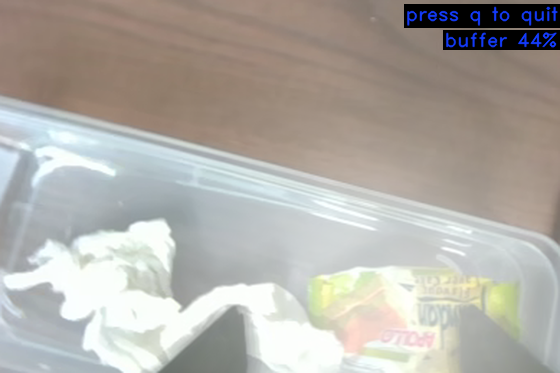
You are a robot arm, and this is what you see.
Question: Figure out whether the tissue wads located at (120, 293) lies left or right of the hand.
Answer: left

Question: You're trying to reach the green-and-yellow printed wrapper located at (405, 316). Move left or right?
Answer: right

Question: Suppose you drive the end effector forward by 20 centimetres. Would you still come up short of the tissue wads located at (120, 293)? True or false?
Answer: False

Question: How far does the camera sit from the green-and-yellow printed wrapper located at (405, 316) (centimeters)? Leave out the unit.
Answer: 23.3

